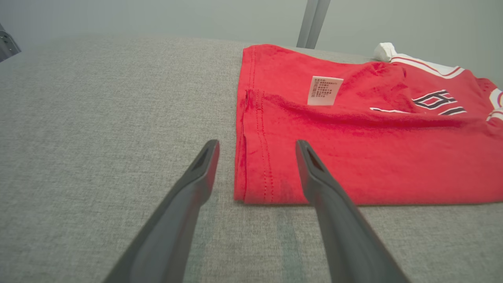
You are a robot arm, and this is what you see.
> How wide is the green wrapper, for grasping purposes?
There isn't a green wrapper in this view.
